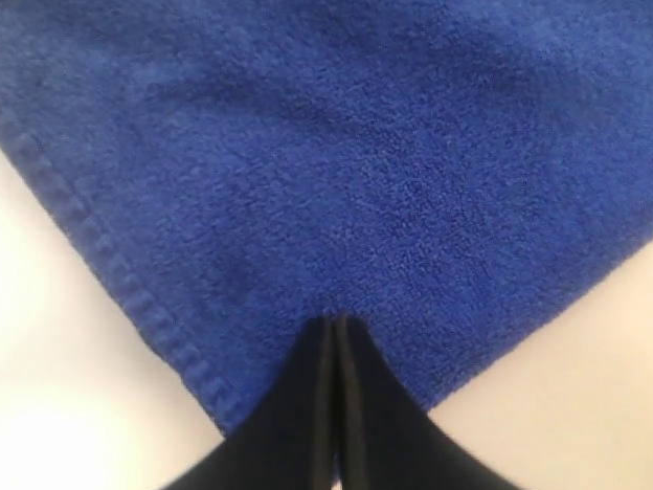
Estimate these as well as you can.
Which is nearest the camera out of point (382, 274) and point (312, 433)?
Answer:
Point (312, 433)
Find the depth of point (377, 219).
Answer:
12.6 cm
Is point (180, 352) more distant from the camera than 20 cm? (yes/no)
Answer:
No
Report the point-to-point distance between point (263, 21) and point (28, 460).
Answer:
11.1 cm
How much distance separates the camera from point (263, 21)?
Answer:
11.9 cm
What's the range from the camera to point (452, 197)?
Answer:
13.2 cm
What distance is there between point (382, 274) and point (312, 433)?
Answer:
5.6 cm
